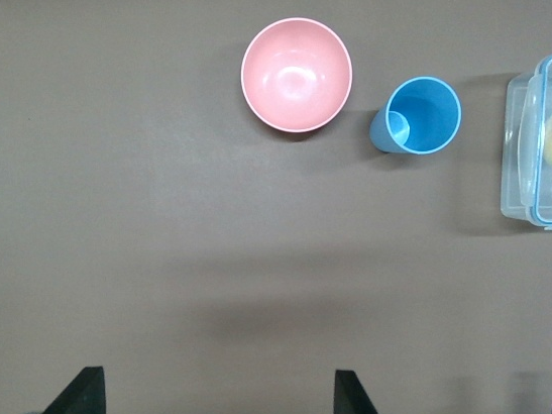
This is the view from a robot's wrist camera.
1. how wide is the bowl @ (297, 65), more than 2.7 in? Yes or no?
yes
